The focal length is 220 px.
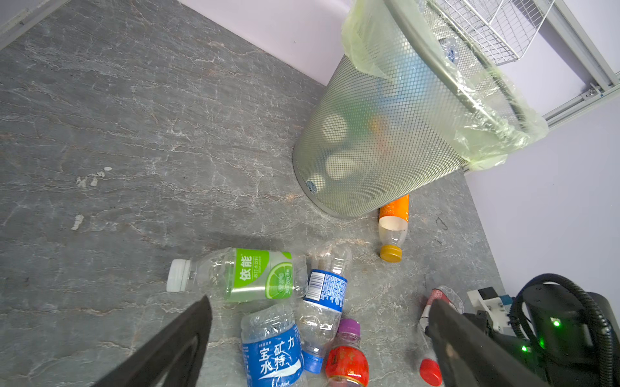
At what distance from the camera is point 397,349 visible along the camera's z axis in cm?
37.7

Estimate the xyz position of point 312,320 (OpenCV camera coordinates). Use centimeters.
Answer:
(-0.2, 16.1, 28.9)

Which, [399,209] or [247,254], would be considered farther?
[399,209]

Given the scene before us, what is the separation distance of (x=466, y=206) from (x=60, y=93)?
0.98 metres

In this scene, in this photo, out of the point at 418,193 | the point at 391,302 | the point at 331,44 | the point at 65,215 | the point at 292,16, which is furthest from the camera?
the point at 418,193

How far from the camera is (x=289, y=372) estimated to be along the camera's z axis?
23.3 cm

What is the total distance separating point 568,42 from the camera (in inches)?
20.04

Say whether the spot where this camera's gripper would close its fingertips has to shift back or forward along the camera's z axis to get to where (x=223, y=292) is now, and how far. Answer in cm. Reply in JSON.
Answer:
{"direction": "forward", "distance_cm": 14.9}

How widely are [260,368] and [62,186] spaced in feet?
0.98

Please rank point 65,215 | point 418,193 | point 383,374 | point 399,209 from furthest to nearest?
point 418,193
point 399,209
point 383,374
point 65,215

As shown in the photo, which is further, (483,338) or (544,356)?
(544,356)

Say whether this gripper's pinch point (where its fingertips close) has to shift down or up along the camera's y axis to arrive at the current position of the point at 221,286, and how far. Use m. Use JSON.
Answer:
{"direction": "down", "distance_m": 0.050}

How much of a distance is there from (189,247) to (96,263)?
0.09 meters

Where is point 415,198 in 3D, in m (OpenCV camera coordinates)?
(0.278, 0.022, 0.600)

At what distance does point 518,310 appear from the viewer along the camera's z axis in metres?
0.31

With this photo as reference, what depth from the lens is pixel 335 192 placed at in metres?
0.38

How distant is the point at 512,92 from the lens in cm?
32.6

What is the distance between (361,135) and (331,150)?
0.06 m

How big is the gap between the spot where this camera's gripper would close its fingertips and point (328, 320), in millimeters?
222

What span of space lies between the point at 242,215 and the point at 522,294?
407mm

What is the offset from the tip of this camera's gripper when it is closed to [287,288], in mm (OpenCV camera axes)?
(-33, 65, 181)

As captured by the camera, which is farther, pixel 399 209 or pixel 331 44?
pixel 331 44

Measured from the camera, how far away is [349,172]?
1.111 ft

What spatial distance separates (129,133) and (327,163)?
0.29 meters

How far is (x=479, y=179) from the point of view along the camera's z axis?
810 millimetres

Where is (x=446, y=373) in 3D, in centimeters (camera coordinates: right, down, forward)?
(5.0, 6.5, 8.2)

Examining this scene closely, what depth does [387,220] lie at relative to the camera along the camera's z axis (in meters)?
0.45
